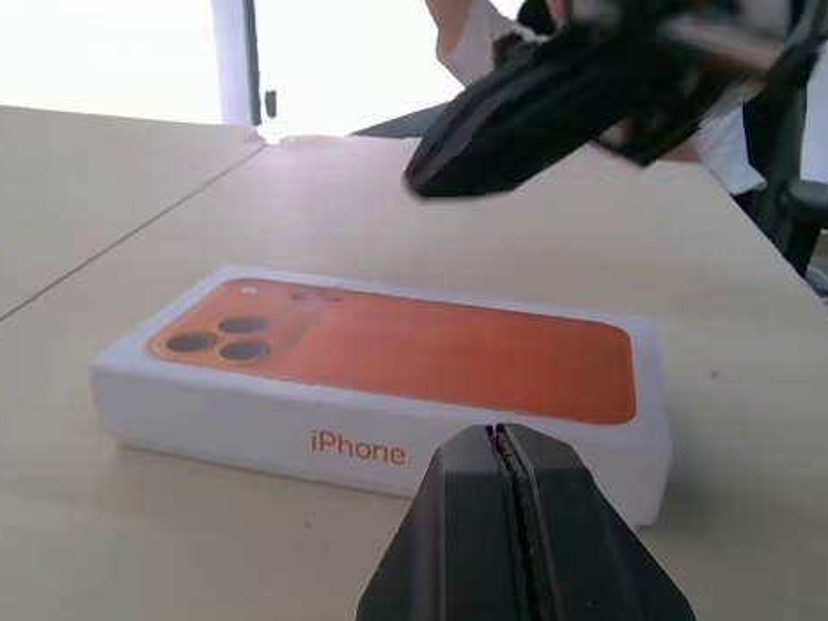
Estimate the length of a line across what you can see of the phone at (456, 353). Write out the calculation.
Real size ≈ 15.2 cm
Edges: (184, 315), (633, 378)
Apparent size = √((633 − 184)² + (378 − 315)²) = 453 px
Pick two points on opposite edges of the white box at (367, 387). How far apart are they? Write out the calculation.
Real size ≈ 17.1 cm
Edges: (105, 353), (668, 426)
Apparent size = √((668 − 105)² + (426 − 353)²) = 568 px
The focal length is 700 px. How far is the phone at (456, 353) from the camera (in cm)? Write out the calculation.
Distance from the camera = focal length × real size / apparent size = 700 × 15.2 / 453 = 23.5 cm
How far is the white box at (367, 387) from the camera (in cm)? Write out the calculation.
Distance from the camera = focal length × real size / apparent size = 700 × 17.1 / 568 = 21.1 cm
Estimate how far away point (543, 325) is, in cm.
24.8
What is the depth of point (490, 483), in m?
0.075
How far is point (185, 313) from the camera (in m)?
0.243
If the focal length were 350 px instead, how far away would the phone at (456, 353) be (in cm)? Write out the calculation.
Distance from the camera = focal length × real size / apparent size = 350 × 15.2 / 453 = 11.7 cm
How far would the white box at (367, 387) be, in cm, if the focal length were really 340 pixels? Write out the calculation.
Distance from the camera = focal length × real size / apparent size = 340 × 17.1 / 568 = 10.2 cm
